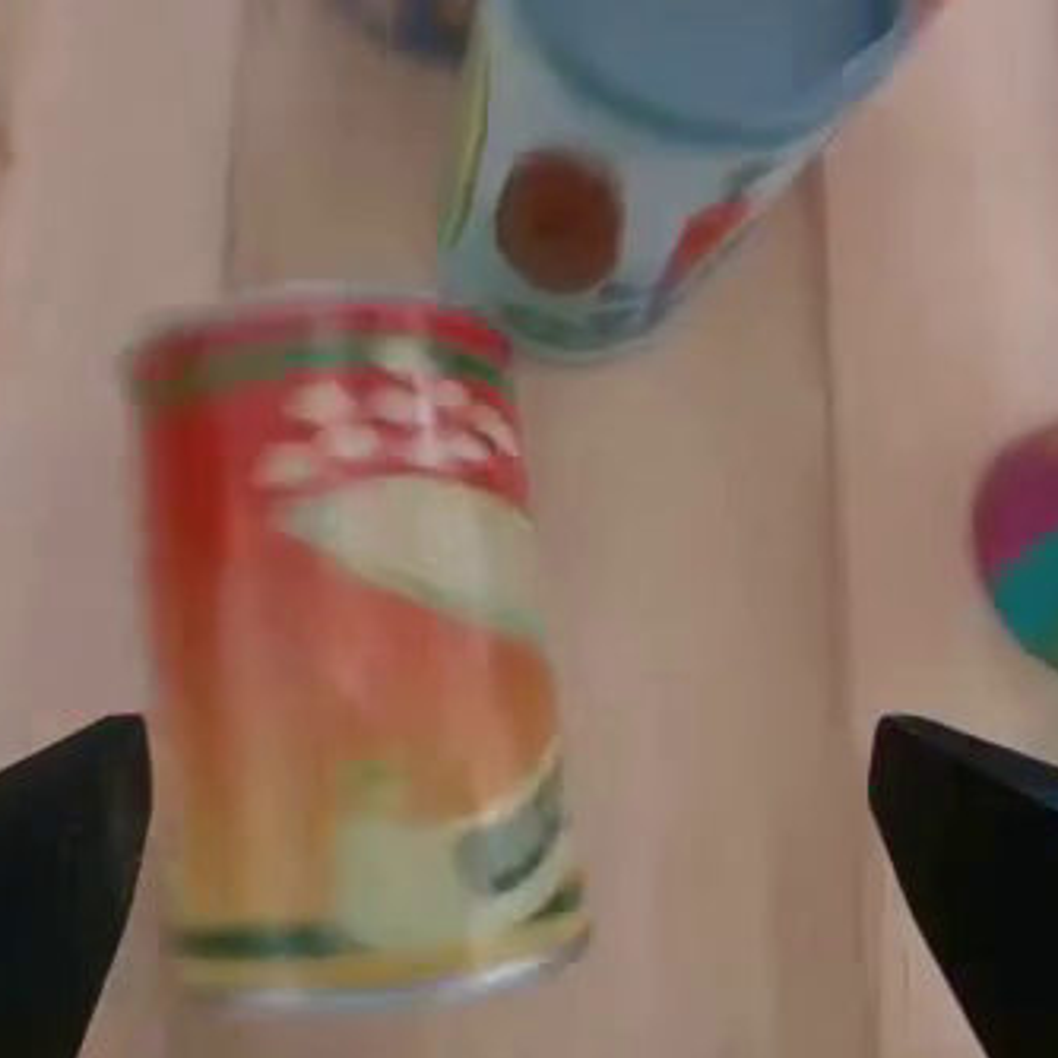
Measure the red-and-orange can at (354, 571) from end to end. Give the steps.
Actual size ≈ 9.4 cm
Endpoints: (338, 297), (381, 993)
Size in the image = √((381 − 338)² + (993 − 297)²) = 697 px
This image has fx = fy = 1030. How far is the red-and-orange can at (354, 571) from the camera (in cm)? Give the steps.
Depth = focal length × actual size ÷ size in the image = 1030 × 9.4 ÷ 697 = 13.9 cm
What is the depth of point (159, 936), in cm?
18.8
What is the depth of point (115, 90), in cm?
22.0
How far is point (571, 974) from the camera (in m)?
0.197
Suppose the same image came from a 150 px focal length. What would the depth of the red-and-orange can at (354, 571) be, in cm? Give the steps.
Depth = focal length × actual size ÷ size in the image = 150 × 9.4 ÷ 697 = 2.0 cm
